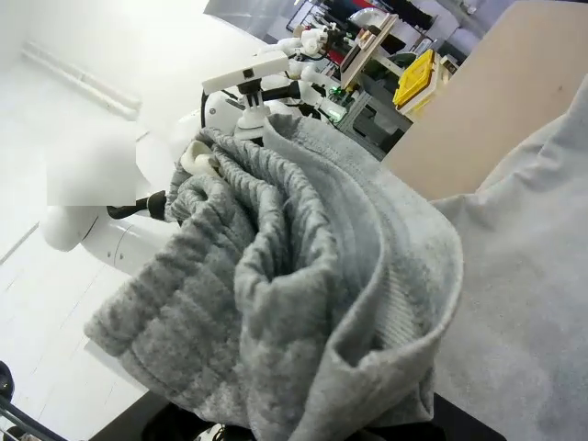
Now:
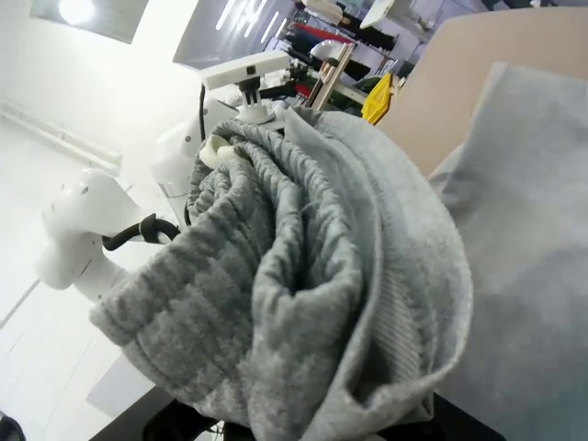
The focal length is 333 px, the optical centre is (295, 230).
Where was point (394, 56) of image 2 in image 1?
[432, 36]
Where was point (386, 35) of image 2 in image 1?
[424, 14]
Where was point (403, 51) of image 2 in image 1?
[441, 32]
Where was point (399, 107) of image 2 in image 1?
[462, 77]
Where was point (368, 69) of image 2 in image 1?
[404, 44]
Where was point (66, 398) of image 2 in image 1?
[60, 342]
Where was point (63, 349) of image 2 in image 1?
[62, 292]
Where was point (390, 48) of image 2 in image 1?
[426, 27]
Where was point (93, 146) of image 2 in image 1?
[113, 90]
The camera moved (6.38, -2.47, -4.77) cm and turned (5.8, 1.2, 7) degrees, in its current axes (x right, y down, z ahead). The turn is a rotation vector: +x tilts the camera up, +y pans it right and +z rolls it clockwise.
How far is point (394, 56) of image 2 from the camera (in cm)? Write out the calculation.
Same point in image 1: (432, 36)
Lens distortion: too large to triangulate
Depth by eye ≈ 412.4 cm
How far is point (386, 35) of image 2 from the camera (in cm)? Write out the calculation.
Same point in image 1: (424, 14)
Lens distortion: too large to triangulate
Depth by eye ≈ 436.2 cm
